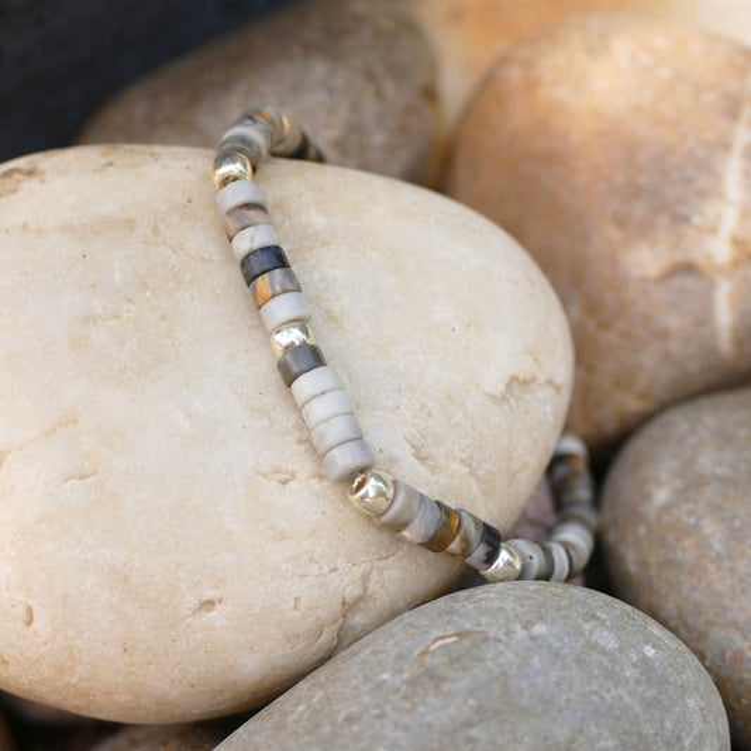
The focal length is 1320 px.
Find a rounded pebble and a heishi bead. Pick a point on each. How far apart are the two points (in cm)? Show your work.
Rounded pebble: at (500, 679), depth ≈ 10.8 cm
Heishi bead: at (314, 385), depth ≈ 11.5 cm
Offset in the image plane ≈ 2.9 cm
Depth offset = 11.5 − 10.8 = 0.7 cm
Distance = √(offset in the image plane² + depth offset²) = √(2.9² + 0.7²) = 3.0 cm
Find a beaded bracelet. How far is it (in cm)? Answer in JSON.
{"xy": [336, 403], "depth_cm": 11.5}
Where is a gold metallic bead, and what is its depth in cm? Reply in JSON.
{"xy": [372, 492], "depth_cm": 11.4}
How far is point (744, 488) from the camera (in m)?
0.14
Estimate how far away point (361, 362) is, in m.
0.12
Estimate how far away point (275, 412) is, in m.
0.12
